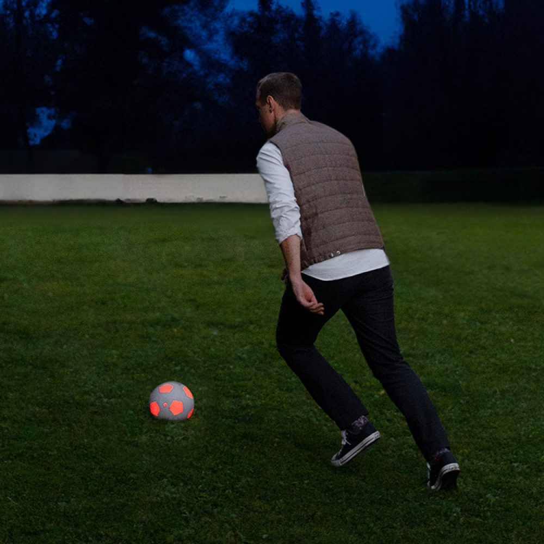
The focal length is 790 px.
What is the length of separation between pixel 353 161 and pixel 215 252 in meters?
9.67

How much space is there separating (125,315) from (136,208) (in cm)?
1820

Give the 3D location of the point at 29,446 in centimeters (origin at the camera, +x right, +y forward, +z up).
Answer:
(-145, 468, -104)

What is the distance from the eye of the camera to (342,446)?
4234 millimetres

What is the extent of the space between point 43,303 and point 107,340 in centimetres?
217

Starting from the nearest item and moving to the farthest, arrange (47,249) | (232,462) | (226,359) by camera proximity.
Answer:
(232,462)
(226,359)
(47,249)

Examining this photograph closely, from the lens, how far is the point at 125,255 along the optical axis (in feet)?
43.7

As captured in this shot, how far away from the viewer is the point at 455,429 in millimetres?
5016

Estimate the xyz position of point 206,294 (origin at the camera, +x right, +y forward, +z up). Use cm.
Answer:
(-82, 987, -28)

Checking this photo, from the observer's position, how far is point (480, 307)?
8.99 m

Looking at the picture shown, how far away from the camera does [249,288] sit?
10.3 meters

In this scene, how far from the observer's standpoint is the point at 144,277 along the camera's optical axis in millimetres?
11258

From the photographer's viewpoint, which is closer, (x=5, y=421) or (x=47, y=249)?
(x=5, y=421)

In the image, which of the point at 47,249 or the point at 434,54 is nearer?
the point at 47,249

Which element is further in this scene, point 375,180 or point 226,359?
point 375,180

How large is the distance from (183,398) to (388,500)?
1.74 meters

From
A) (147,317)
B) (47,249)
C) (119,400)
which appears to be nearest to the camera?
(119,400)

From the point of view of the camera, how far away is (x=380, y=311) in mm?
3902

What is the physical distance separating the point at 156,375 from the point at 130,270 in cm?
567

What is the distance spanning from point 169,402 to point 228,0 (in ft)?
113

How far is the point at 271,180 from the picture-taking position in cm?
372

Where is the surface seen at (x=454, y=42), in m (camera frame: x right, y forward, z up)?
(8.38, 36.09, 10.56)

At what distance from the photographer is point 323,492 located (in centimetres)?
398
